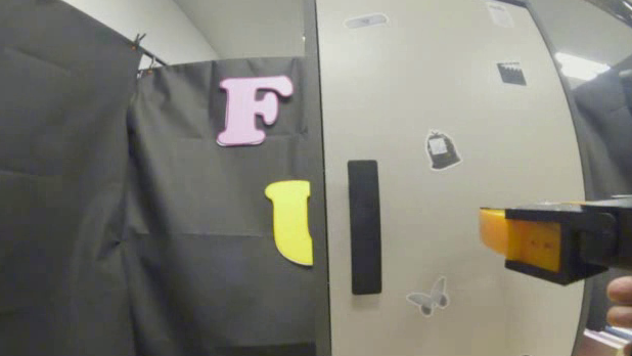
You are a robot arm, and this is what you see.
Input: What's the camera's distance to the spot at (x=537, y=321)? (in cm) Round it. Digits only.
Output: 32
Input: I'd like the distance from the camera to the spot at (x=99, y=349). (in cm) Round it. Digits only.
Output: 72
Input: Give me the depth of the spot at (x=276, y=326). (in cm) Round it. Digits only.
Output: 89
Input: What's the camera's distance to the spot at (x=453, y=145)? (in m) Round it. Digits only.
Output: 0.36
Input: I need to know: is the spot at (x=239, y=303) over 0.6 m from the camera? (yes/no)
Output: Yes
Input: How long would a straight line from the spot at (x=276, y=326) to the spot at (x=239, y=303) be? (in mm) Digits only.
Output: 142
